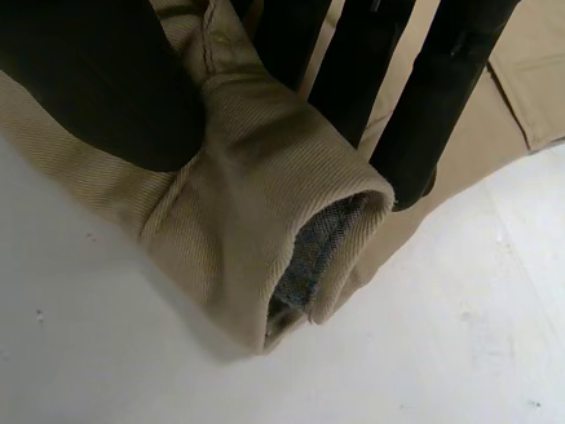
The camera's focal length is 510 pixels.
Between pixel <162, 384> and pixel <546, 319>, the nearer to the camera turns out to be pixel <162, 384>.
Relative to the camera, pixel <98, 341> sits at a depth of 11.7 cm.
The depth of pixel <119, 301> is 12.2 cm.
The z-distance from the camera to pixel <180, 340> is 12.8 cm.
